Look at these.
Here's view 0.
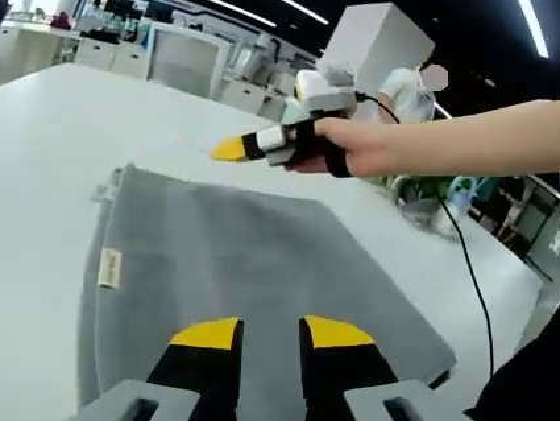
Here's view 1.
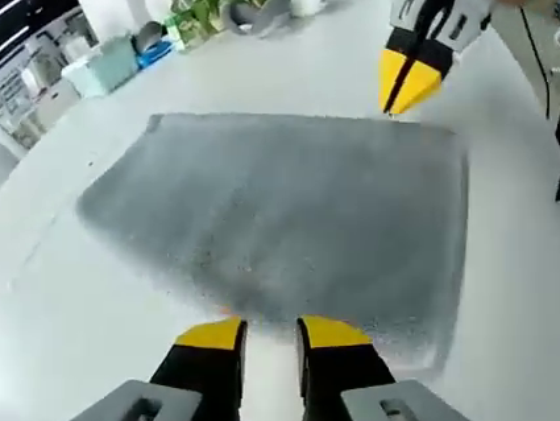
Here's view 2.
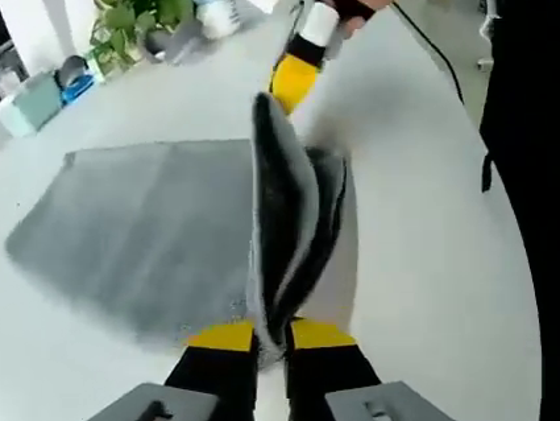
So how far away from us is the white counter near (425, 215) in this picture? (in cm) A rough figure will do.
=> 17
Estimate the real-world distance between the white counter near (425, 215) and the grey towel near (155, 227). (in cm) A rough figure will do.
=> 20
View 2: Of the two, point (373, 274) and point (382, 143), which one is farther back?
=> point (382, 143)
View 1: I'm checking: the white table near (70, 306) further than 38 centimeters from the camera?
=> No
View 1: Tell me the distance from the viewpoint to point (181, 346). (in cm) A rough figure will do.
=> 8
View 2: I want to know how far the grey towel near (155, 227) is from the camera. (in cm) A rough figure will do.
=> 20
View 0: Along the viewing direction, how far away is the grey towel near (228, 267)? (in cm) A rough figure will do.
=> 26
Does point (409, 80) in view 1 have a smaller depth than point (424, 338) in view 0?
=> Yes
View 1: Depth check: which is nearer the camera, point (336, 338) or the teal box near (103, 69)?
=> point (336, 338)
